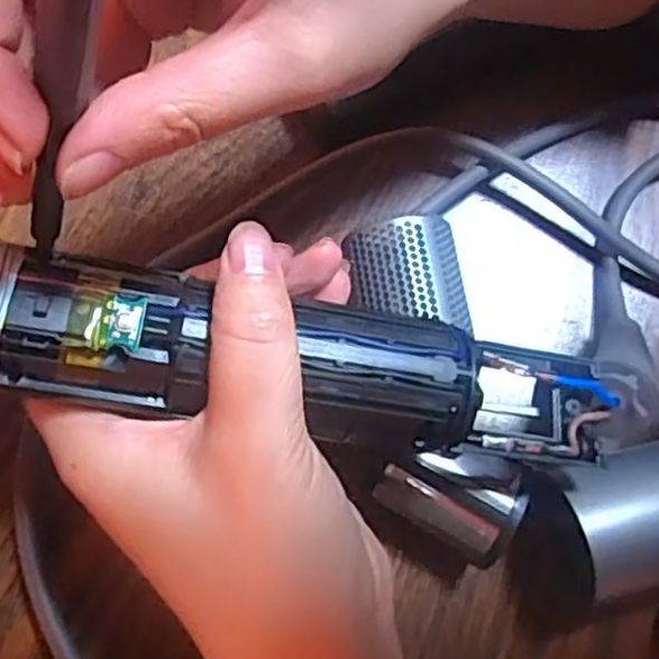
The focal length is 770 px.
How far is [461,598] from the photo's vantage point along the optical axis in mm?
261

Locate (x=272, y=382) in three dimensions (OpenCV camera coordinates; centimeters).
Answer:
(-1.3, 1.0, 17.2)

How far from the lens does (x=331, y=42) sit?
14.5cm

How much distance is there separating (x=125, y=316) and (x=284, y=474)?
0.052 metres

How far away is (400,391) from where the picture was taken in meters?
0.192

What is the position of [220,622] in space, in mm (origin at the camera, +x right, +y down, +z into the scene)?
(-24, 61, 178)

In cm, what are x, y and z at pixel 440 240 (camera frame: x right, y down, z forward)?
(3.6, -3.1, 24.8)

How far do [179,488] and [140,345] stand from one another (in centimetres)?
3.4

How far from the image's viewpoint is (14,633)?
0.248 meters

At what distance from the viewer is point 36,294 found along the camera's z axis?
0.177 metres

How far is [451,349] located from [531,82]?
149 millimetres

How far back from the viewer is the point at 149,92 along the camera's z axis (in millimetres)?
138

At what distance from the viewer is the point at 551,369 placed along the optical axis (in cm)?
22.3

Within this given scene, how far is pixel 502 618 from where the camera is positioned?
0.259m

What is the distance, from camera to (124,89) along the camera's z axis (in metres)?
0.138
